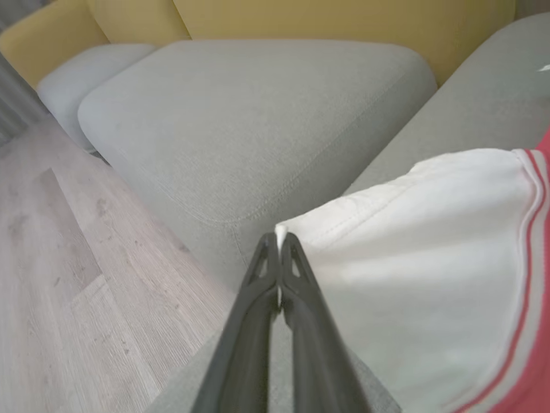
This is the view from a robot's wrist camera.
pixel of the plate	no plate visible
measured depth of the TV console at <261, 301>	no TV console in this image
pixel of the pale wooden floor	<25, 257>
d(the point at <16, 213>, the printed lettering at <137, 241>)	not found
